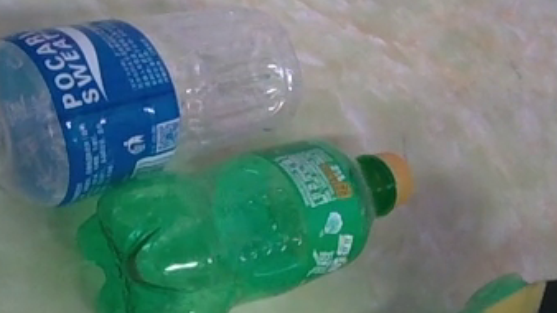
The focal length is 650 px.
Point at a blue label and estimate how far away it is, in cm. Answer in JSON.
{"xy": [104, 73], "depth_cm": 22.0}
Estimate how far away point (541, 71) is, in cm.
57.8
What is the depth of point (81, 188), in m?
0.222
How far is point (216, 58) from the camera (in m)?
0.262
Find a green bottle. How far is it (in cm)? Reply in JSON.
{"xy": [188, 246], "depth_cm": 22.3}
